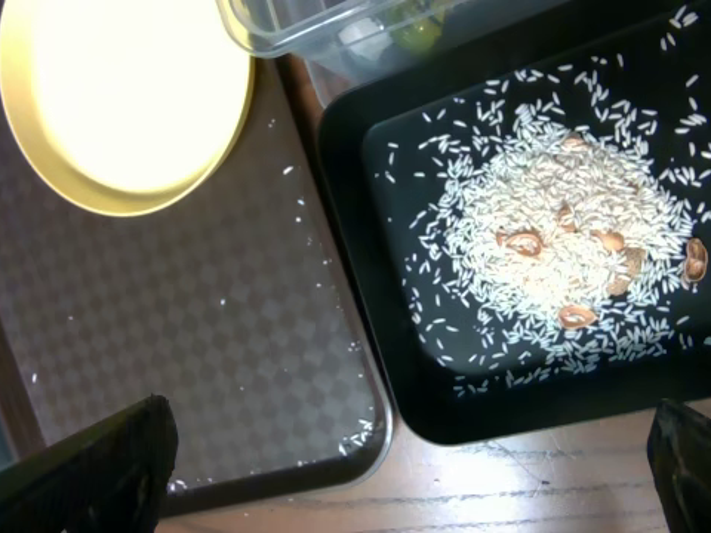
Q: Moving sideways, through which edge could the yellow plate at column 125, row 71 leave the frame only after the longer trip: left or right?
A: right
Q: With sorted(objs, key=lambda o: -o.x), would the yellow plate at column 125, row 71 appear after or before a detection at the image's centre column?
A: after
